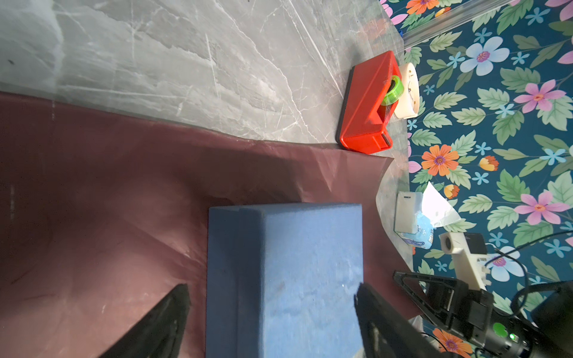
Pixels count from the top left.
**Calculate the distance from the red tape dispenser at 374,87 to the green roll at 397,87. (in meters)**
About 0.033 meters.

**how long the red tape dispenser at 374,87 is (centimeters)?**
About 15.9 centimeters.

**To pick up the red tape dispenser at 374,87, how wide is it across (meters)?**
About 0.084 meters.

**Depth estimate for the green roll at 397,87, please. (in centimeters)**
About 30.9 centimeters.

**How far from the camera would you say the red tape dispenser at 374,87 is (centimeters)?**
About 31.1 centimeters.

